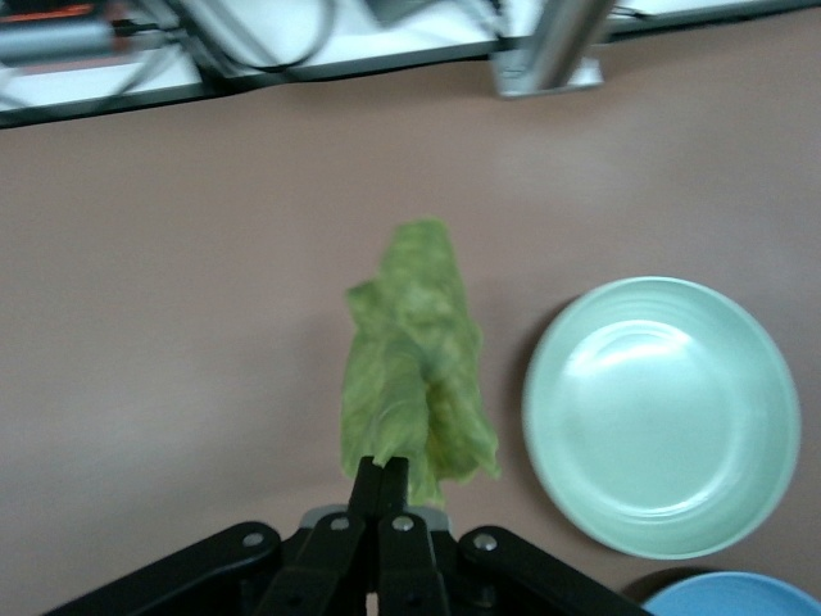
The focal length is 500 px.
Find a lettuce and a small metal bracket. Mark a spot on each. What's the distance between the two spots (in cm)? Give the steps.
Lettuce: at (417, 366), depth ~ 16.6 cm
Small metal bracket: at (548, 53), depth ~ 35.9 cm
Difference in the image plane ~ 22.8 cm
Depth difference = 35.9 - 16.6 = 19.3 cm
Distance = sqrt(difference in the image plane**2 + depth difference**2) = sqrt(22.8**2 + 19.3**2) = 29.9 cm
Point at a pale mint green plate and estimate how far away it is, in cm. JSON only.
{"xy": [660, 415], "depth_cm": 37.0}
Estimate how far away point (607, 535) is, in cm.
34.1
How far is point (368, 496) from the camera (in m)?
0.135
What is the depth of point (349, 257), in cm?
38.2
